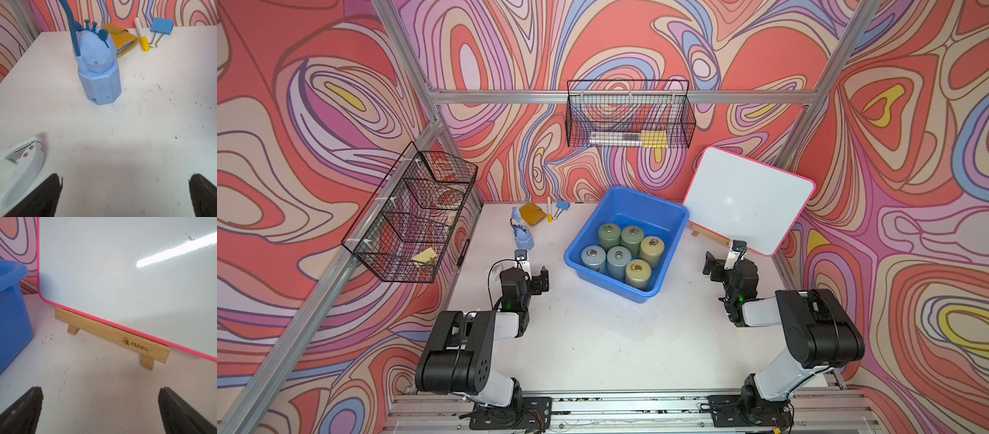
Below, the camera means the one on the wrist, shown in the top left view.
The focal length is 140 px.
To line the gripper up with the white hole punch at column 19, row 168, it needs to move 11 centimetres left.
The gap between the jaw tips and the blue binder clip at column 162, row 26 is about 35 centimetres.
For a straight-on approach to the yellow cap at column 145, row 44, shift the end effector 5 centimetres right and 6 centimetres up.
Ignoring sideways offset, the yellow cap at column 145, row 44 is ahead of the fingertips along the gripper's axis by 26 centimetres.
